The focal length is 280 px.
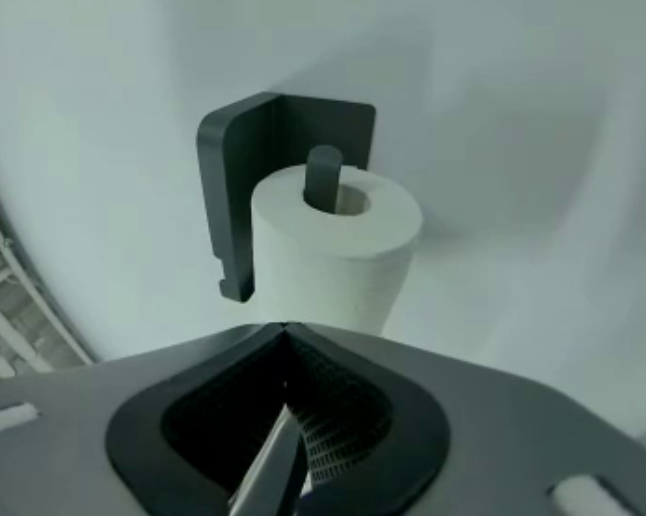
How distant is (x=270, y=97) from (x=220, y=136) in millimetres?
63

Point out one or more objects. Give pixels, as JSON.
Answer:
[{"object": "full roll", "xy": [334, 239]}]

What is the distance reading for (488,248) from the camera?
24.4 centimetres

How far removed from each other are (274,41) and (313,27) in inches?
1.21

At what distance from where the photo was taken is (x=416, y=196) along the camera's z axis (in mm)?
226

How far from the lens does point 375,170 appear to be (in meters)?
0.217

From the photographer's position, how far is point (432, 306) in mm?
320

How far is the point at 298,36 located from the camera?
15.2 centimetres

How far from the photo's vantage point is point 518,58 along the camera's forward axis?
136 mm

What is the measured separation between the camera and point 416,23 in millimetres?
136

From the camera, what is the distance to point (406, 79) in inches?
6.39

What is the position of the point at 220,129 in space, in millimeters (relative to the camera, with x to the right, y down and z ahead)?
(-57, -70, 139)

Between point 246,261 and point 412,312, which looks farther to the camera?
point 412,312

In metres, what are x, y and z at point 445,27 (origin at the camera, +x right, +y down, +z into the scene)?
(0.085, -0.140, 0.134)

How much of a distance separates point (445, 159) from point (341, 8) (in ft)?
0.434

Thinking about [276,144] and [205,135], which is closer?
[205,135]

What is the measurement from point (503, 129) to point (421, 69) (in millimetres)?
72
